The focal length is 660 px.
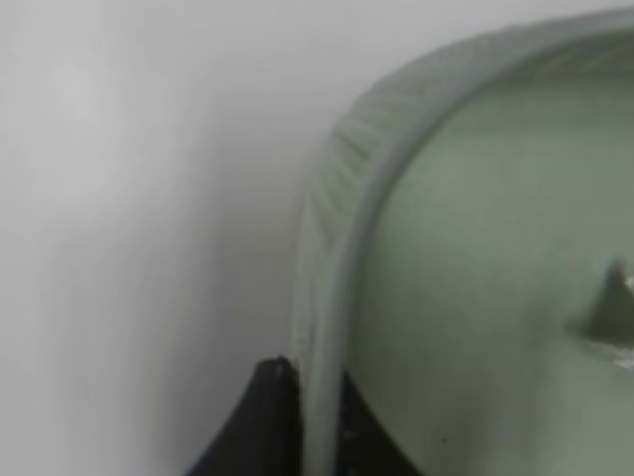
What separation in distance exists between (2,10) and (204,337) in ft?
0.42

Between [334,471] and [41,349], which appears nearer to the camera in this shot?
[334,471]

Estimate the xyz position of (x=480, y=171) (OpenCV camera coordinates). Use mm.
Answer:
(47, -19, 192)

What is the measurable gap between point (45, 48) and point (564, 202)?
171 mm

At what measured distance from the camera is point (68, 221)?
0.23m

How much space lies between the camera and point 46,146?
0.724 ft

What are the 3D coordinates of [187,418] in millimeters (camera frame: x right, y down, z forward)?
(-48, 66, 242)

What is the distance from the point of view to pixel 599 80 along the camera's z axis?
196 millimetres

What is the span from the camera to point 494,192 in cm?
19.4

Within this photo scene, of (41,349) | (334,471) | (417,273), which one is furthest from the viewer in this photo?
(41,349)

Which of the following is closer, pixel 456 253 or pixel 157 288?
pixel 456 253

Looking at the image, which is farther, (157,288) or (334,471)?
(157,288)

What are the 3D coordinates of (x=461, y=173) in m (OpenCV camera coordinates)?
(0.041, -0.018, 0.191)

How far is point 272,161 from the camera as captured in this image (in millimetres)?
232

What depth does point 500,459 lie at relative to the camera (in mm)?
214

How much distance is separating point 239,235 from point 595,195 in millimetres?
115

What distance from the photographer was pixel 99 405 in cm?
23.7

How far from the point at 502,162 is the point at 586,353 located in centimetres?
6.8

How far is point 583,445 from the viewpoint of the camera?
219 mm

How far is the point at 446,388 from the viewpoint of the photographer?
20.4cm

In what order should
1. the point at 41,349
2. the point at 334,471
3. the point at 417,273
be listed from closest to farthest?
the point at 334,471
the point at 417,273
the point at 41,349

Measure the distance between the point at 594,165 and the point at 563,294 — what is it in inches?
1.55

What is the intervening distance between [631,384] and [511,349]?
0.147 ft
